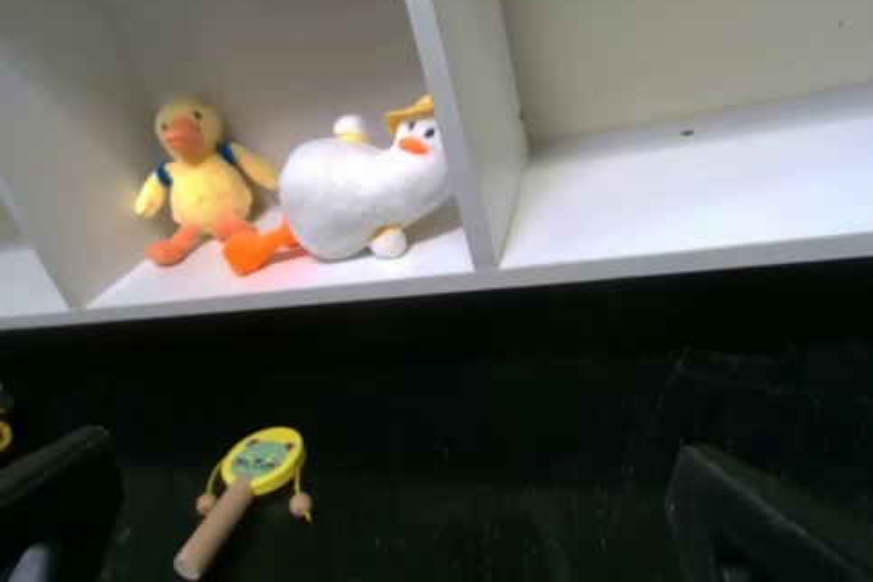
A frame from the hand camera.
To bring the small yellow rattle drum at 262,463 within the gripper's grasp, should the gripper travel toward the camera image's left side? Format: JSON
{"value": "yes"}
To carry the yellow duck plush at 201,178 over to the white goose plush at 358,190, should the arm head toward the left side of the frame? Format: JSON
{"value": "no"}
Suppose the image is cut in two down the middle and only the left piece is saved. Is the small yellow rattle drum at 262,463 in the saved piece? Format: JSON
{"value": "yes"}
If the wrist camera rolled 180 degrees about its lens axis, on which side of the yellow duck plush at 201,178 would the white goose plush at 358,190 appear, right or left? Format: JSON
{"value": "left"}
